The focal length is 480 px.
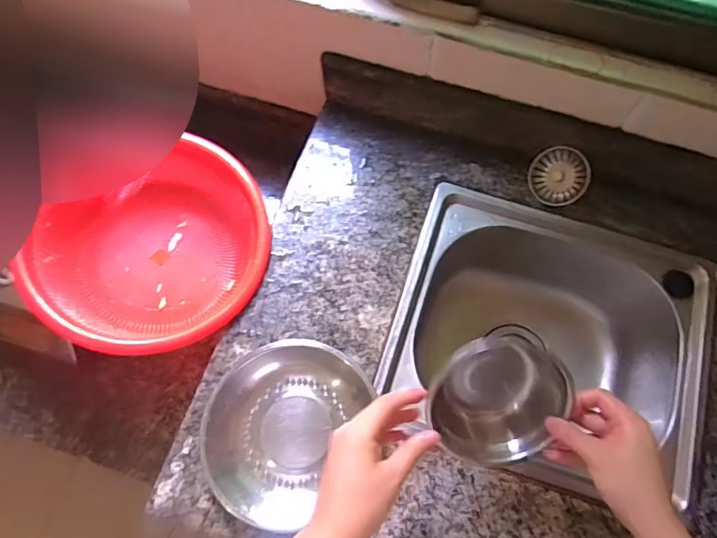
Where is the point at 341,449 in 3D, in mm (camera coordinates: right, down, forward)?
(-13, 142, 380)

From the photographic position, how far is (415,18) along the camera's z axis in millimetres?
569

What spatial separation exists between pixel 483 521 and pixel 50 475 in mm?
1372

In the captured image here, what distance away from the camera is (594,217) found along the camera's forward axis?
2.093 feet

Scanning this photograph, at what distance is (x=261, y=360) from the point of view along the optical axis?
55.7 cm

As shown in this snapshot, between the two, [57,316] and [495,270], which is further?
[495,270]

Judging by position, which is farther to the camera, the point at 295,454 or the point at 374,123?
the point at 374,123

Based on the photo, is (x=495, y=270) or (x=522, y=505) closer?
(x=522, y=505)

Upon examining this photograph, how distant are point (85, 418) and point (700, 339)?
82.9 cm

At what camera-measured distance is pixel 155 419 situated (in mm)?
707

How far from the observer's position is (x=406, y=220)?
64.0 centimetres

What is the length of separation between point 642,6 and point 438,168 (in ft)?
0.966

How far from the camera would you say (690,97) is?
0.517 m

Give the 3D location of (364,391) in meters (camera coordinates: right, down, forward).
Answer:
(0.008, 0.136, 0.535)

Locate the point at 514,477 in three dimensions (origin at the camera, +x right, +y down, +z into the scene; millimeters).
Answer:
(175, 233, 527)

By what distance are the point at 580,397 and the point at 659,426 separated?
210mm

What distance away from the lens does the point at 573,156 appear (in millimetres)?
615

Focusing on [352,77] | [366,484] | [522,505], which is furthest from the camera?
[352,77]

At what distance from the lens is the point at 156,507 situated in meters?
0.527

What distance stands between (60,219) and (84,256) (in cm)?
5.5

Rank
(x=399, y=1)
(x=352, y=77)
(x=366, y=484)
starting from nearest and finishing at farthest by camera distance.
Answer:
1. (x=366, y=484)
2. (x=399, y=1)
3. (x=352, y=77)

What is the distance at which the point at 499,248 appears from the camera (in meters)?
0.751

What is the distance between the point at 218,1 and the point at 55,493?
4.527 feet
